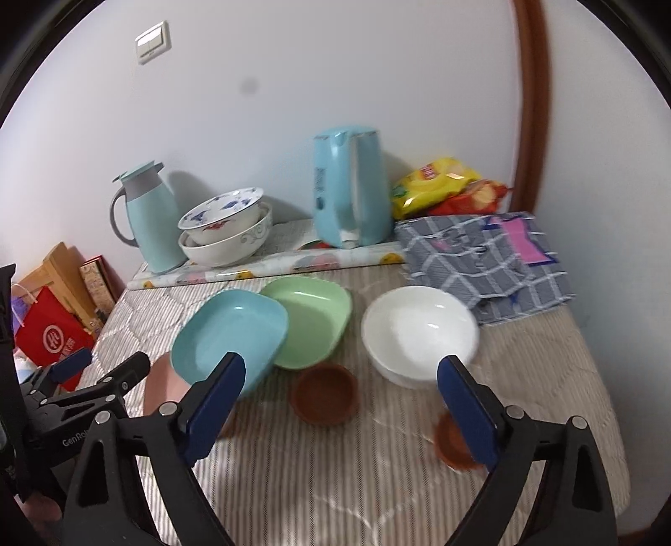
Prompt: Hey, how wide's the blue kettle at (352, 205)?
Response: 126 mm or so.

